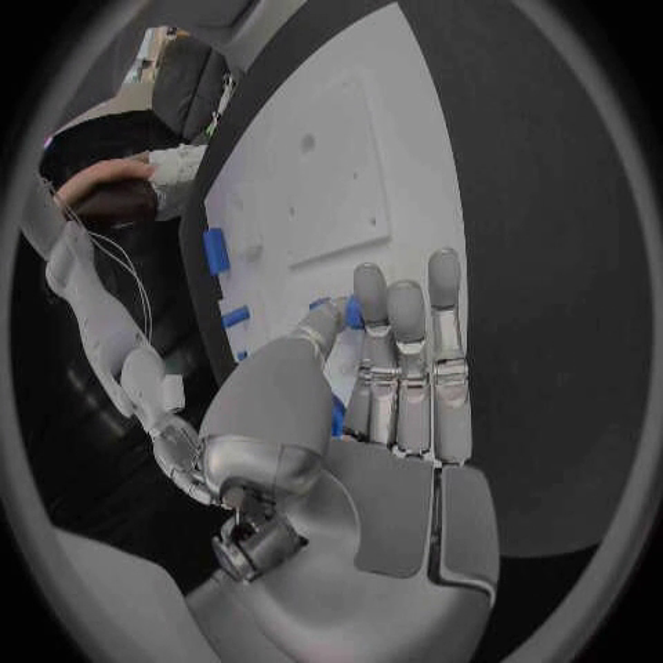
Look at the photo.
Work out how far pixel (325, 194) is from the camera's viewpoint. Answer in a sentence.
It's about 13 cm away.
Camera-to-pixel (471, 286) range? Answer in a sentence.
I'd say 10 cm.
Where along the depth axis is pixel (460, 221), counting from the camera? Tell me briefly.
Approximately 9 cm.
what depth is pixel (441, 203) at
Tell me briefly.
About 10 cm.
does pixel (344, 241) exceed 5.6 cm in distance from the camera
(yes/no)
yes
